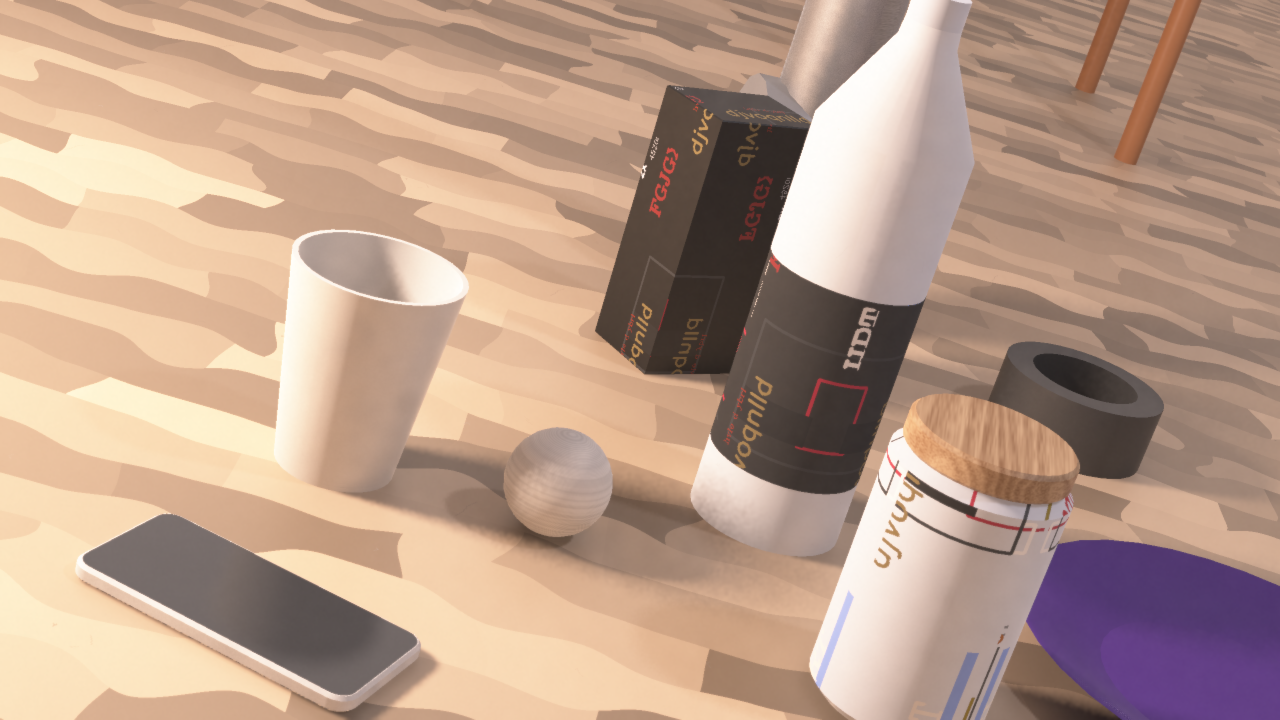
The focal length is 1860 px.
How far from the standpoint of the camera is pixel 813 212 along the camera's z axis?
3.173ft

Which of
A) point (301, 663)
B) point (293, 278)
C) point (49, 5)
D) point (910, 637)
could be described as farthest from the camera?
point (49, 5)

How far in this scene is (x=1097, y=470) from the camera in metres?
1.262

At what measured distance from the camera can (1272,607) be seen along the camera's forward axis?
3.620 feet

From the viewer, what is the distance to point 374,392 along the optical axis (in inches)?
36.42

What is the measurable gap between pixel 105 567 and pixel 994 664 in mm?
407

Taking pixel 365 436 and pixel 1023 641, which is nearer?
pixel 365 436

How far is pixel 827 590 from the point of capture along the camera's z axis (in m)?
1.004

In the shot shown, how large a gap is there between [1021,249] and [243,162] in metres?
0.750

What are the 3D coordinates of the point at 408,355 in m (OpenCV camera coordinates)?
(-0.115, -0.002, 0.921)

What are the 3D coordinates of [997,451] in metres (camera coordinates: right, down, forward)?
(0.162, 0.041, 0.842)

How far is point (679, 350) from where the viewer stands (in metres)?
1.214

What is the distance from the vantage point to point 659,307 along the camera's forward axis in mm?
1194

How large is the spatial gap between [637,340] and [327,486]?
0.316 meters

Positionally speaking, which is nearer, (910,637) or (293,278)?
(910,637)

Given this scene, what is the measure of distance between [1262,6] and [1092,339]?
9.489ft

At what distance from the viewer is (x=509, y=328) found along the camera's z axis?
1.215 m

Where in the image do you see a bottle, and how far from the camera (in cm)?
(841, 292), 96.8 cm
